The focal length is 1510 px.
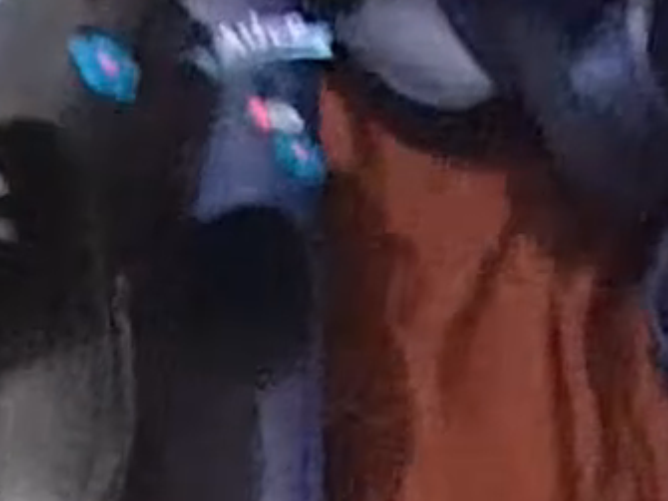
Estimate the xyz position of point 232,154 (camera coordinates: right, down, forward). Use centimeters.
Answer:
(-4.3, -4.0, 63.9)

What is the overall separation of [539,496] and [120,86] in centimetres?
26.6

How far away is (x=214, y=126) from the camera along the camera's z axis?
0.65 m

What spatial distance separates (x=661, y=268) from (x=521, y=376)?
83 mm

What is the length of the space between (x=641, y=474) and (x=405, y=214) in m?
0.19

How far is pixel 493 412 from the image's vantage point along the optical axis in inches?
27.72

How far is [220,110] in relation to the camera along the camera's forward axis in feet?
2.14

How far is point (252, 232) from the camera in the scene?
0.64 meters

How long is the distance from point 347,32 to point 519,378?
21.0 centimetres

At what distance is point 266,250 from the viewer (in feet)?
2.09

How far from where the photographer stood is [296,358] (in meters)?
0.64

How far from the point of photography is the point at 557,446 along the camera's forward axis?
692 millimetres

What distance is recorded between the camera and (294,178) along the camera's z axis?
633 millimetres

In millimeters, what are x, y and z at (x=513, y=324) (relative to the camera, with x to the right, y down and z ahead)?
(88, 36, 733)

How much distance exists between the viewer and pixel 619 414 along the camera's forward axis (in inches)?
27.64

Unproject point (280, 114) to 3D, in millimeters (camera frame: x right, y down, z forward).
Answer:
(-23, -58, 652)

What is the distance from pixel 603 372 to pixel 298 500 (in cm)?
17.0
